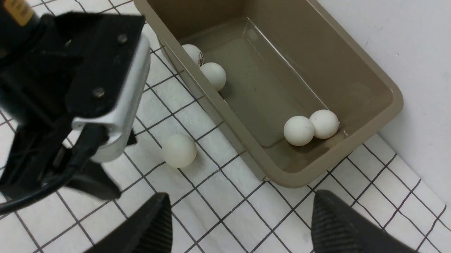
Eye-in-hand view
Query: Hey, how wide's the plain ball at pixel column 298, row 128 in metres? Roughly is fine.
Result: 0.04
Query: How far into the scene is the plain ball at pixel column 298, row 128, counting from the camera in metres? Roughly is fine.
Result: 0.41
